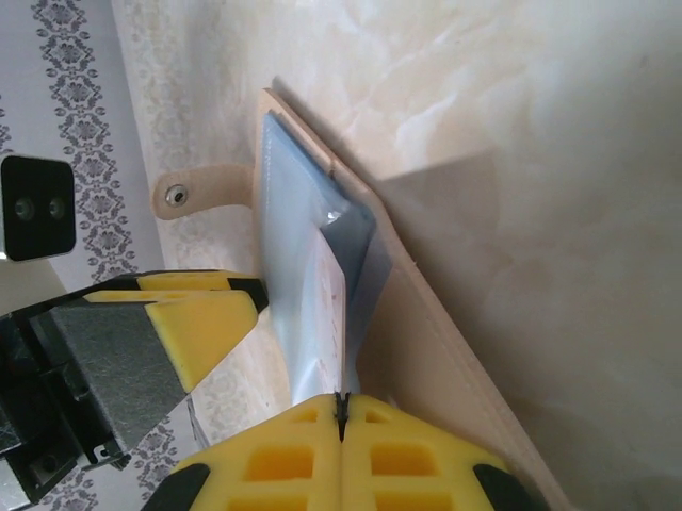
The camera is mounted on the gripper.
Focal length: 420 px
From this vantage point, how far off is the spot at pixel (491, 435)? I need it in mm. 73 millimetres
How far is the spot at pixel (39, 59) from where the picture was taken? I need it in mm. 635 millimetres
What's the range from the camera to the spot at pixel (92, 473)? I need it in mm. 678 millimetres
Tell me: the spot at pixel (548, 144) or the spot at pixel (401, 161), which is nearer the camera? The spot at pixel (548, 144)
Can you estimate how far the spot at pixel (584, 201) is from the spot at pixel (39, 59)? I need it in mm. 815 millimetres
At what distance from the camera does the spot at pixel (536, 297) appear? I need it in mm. 78 millimetres
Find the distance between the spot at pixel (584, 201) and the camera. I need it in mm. 66 millimetres
